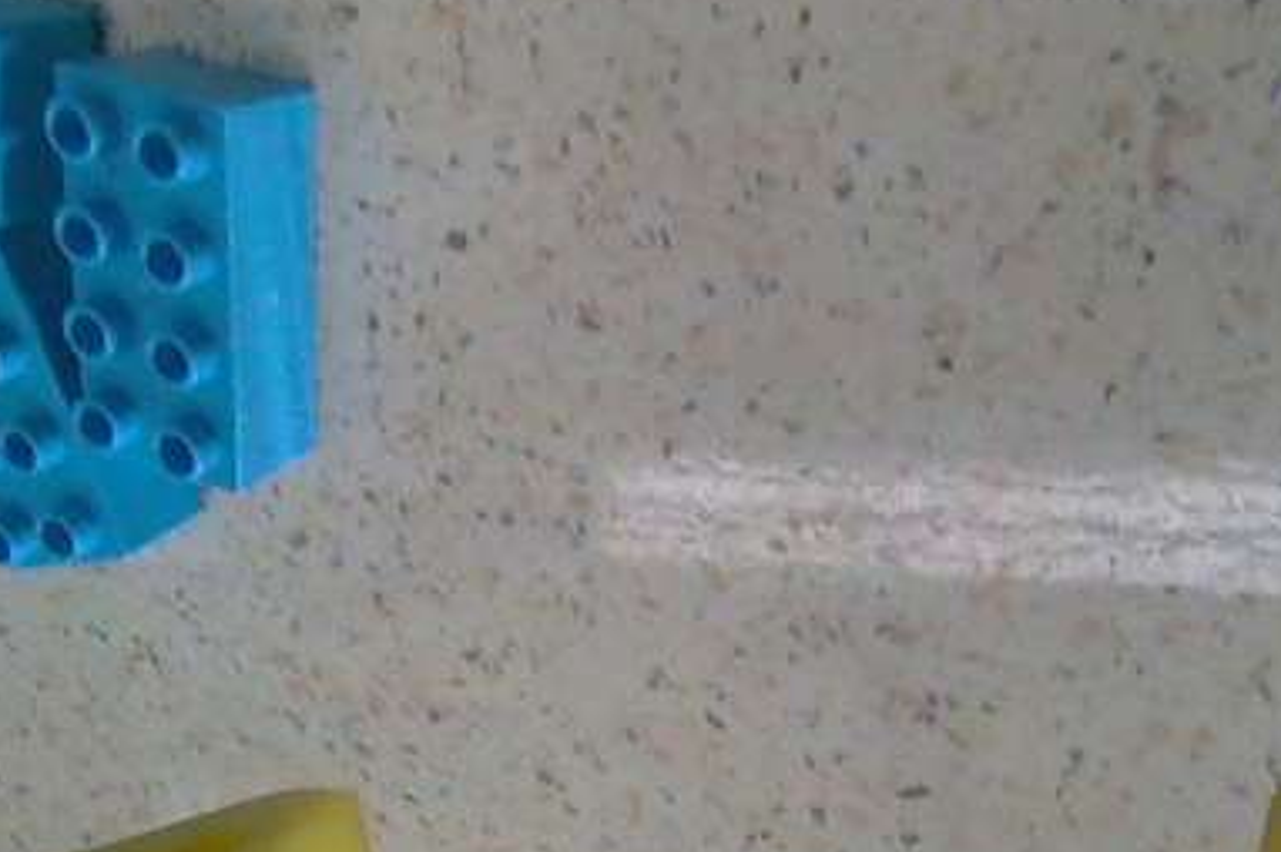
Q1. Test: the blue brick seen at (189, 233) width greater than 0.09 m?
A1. no

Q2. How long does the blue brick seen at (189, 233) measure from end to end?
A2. about 0.065 m

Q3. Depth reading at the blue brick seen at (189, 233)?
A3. about 0.189 m

